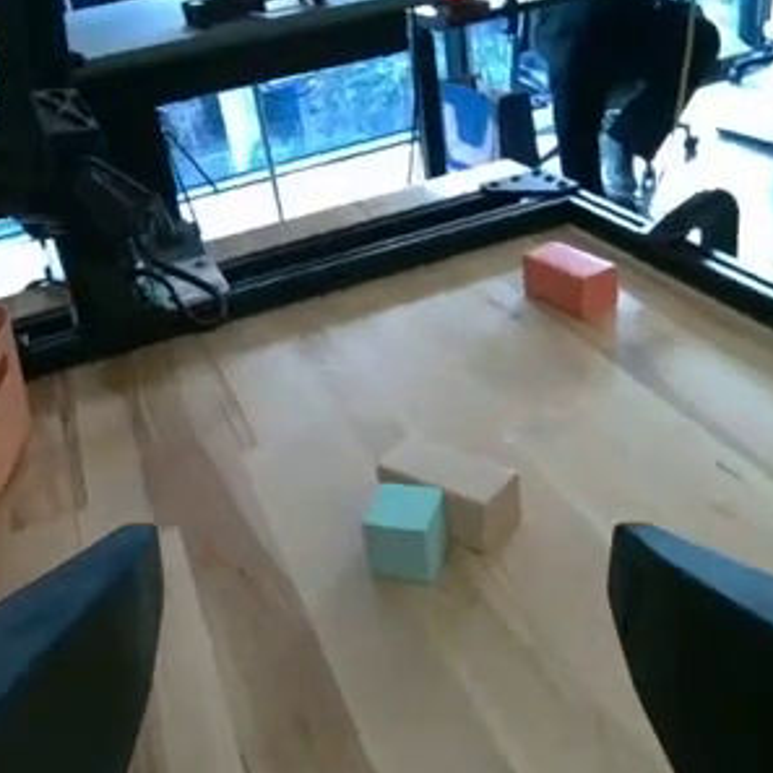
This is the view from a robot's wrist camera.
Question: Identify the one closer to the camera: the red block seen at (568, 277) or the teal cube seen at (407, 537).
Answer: The teal cube

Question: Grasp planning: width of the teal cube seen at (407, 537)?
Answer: About 3.5 cm

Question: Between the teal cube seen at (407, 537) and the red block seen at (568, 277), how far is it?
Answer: About 25.6 cm

